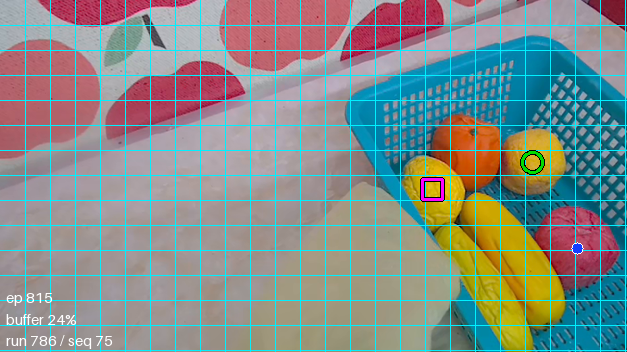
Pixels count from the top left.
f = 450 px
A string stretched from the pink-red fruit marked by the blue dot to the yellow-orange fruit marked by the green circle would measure 10 centimetres.
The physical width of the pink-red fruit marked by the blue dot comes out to 6 centimetres.
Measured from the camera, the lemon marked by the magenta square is 43 centimetres away.
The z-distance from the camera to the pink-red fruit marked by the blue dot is 40 centimetres.
